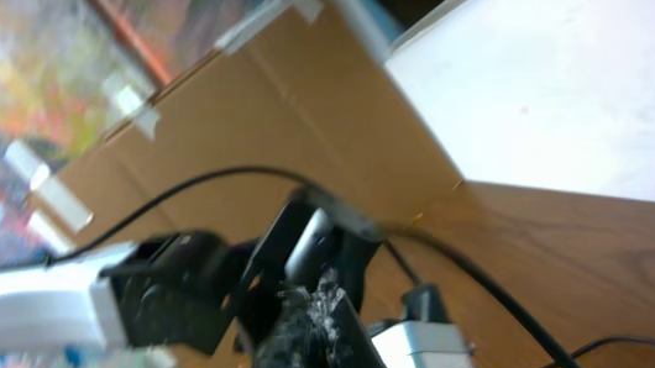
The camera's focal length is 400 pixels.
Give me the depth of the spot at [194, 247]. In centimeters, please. 26.6
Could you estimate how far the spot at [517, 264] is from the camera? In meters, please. 0.610
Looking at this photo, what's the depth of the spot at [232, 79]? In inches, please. 35.0
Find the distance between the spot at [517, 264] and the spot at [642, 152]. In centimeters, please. 21.7
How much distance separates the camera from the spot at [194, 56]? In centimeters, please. 87.6
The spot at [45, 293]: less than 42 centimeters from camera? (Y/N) Y
